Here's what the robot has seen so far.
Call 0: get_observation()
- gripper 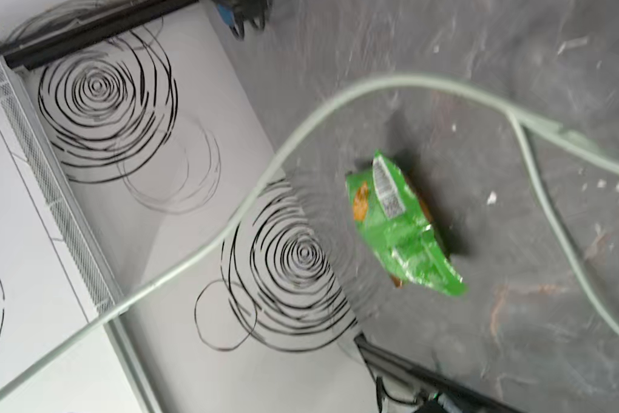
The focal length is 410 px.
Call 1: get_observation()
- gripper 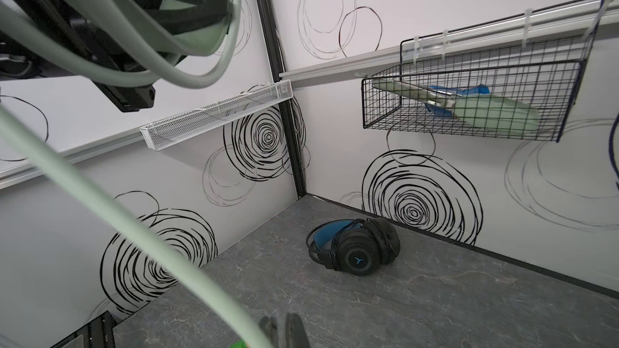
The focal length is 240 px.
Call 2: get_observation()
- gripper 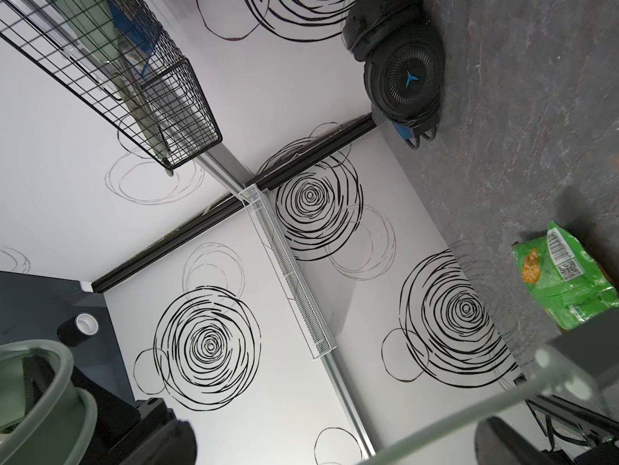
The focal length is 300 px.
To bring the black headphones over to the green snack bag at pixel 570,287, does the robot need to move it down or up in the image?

Down.

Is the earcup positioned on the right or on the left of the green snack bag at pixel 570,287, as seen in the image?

Left.

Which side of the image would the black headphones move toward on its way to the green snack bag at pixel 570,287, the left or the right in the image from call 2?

Right.

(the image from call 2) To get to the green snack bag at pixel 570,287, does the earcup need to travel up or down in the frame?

Down.

